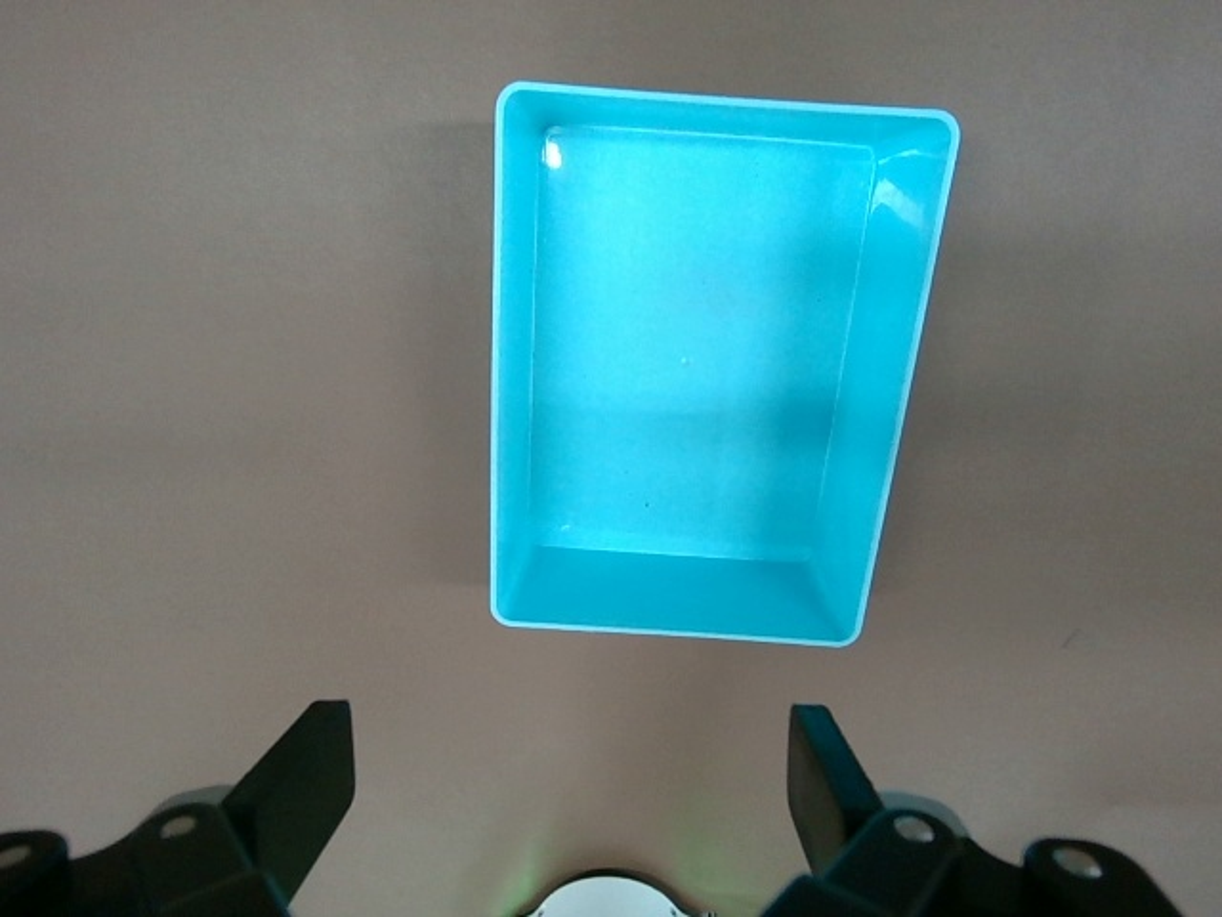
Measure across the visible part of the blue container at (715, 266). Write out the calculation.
Physical size ≈ 24.2 cm
Edge pixels: (494, 352), (909, 380)
Size in the image = √((909 − 494)² + (380 − 352)²) = 416 px
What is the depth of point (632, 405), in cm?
53.5
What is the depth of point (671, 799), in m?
0.656
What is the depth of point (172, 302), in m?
0.514
